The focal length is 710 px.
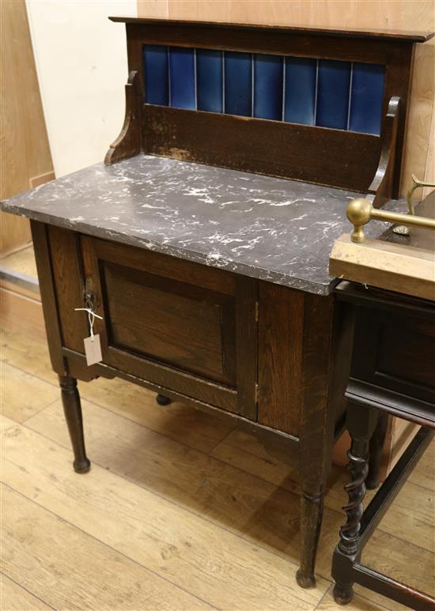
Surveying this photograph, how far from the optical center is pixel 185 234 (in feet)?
4.81

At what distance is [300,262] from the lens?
133 centimetres

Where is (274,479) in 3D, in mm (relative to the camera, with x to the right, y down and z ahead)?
(167, 507, 2066)

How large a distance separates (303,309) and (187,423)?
1.06 meters

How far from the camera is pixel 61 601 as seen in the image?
1709mm

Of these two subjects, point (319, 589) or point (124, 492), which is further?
point (124, 492)

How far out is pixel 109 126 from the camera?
2.23m

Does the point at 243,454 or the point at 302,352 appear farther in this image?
the point at 243,454

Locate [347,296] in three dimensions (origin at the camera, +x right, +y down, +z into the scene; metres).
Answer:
(0.23, -0.02, 1.23)

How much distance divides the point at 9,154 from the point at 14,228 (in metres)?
0.32

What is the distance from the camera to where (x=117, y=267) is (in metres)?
1.63

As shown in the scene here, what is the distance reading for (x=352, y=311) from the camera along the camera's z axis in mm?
1408

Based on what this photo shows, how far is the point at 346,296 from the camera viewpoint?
1.24 metres

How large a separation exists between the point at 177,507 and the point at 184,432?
33cm

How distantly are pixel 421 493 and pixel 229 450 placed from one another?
57 cm

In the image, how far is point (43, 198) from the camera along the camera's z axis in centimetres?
169

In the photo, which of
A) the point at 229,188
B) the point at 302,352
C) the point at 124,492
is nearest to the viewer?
the point at 302,352

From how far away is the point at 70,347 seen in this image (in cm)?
185

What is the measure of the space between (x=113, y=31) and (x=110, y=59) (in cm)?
8

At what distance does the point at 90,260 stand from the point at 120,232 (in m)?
0.20

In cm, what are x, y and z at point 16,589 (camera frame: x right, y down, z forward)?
(-50, 70, 175)

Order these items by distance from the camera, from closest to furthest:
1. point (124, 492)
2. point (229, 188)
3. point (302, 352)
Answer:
point (302, 352) → point (229, 188) → point (124, 492)

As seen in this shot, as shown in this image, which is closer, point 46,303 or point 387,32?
point 387,32
